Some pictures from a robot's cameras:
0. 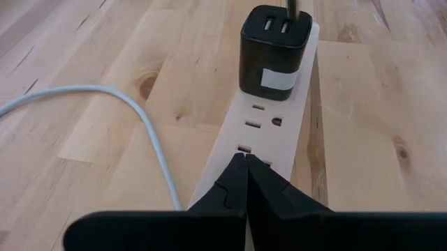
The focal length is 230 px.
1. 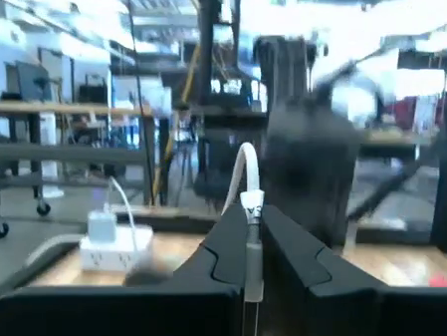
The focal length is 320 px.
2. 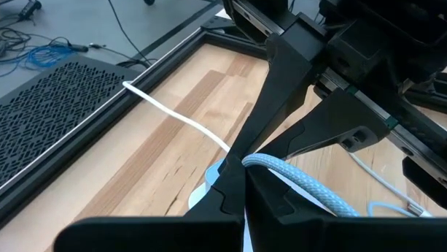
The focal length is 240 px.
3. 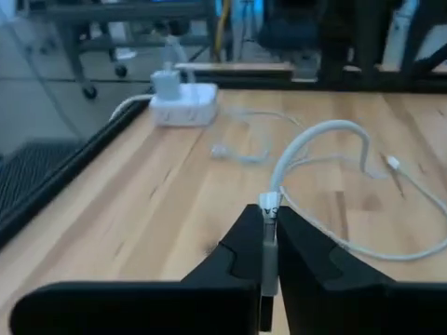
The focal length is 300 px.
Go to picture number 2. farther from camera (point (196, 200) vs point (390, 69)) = Point (196, 200)
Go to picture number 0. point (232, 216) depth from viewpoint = 3.5cm
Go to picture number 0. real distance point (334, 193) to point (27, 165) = 15.9cm
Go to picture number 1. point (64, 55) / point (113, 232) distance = 441.2cm
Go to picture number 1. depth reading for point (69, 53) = 421.6cm
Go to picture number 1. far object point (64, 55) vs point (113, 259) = Point (64, 55)
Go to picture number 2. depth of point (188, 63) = 43.2cm
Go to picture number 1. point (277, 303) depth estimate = 7.8cm
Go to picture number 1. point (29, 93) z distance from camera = 365.7cm
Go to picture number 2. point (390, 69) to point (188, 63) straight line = 35.9cm
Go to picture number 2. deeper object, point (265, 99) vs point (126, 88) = Point (126, 88)
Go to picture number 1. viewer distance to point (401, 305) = 3.5cm
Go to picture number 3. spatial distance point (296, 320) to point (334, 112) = 50.3cm
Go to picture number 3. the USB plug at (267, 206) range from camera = 10.3cm
